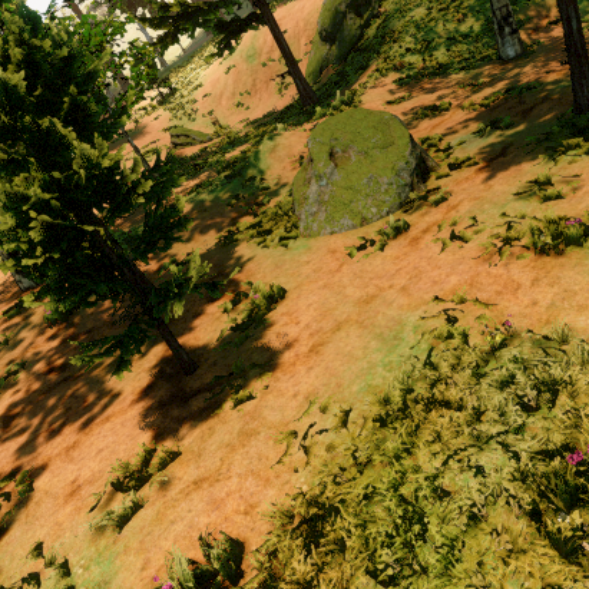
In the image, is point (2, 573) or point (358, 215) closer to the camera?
point (2, 573)

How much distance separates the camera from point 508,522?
2798 mm

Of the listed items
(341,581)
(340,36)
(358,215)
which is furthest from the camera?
(340,36)

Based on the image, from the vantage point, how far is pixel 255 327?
6171mm

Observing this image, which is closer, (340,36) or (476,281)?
(476,281)

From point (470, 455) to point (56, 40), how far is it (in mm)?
7107

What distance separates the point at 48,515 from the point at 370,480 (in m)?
3.40

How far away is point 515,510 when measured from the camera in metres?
2.82

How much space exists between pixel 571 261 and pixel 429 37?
13012 mm

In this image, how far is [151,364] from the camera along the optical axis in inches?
264

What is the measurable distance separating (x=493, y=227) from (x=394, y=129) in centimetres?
333

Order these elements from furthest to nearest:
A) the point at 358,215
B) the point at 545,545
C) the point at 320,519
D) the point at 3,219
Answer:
the point at 358,215 → the point at 3,219 → the point at 320,519 → the point at 545,545

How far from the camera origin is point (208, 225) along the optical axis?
10.5 meters

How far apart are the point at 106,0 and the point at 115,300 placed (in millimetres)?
37704

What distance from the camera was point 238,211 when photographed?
34.7 feet

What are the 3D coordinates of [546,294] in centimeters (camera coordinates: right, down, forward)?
(243, 0, 415)

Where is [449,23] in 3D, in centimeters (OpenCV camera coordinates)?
(524, -922, 1411)

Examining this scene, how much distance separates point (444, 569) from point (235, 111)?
978 inches

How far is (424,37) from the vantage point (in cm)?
1432

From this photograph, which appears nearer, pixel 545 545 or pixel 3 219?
pixel 545 545

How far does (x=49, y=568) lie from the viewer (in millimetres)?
4505

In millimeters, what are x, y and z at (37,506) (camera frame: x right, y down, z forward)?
(-2516, 2081, 5304)

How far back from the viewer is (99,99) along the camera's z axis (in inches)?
313
